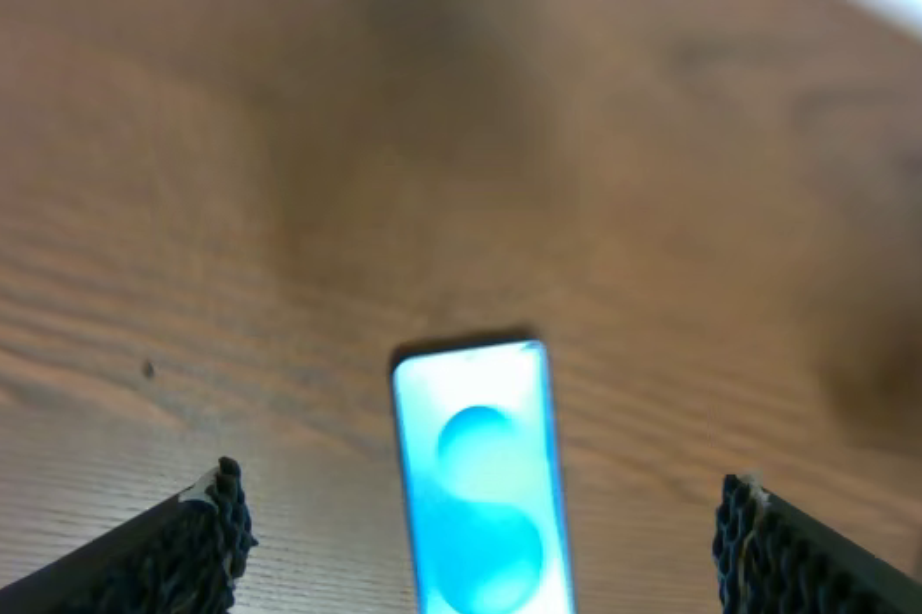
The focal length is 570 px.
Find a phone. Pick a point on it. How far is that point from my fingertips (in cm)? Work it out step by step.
Where the fingertips would meet: pixel (482, 515), depth ~ 9.5 cm
Phone: pixel (470, 384), depth ~ 26.5 cm
Ahead = object depth - fingertip depth = 26.5 - 9.5 = 17.0 cm
Right of the fingertips ~ -0.7 cm
Down from the fingertips ~ -0.1 cm
Straight-line distance = sqrt(ahead**2 + right**2 + down**2) = sqrt(17.0**2 + (-0.7)**2 + (-0.1)**2) = 17.0 cm
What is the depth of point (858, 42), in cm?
37.5
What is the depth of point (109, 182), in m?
0.23
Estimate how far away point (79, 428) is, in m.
0.22
